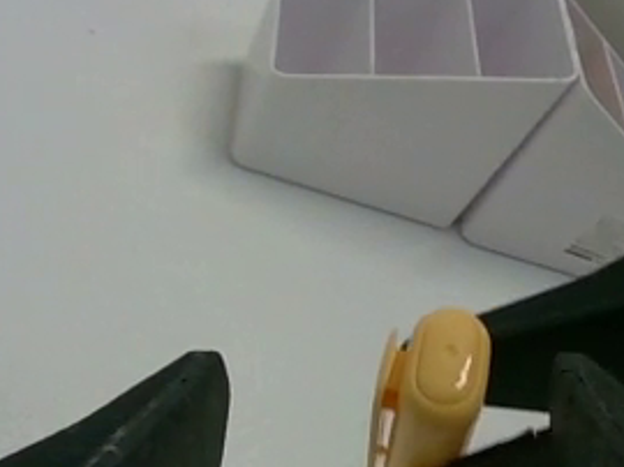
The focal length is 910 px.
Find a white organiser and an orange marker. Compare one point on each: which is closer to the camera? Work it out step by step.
White organiser: pixel (391, 86), depth ≈ 45.9 cm
Orange marker: pixel (431, 375), depth ≈ 14.8 cm
Depths: 14.8 < 45.9
Answer: orange marker
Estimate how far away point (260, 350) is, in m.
0.438
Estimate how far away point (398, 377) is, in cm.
15.4
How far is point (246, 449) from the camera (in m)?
0.403
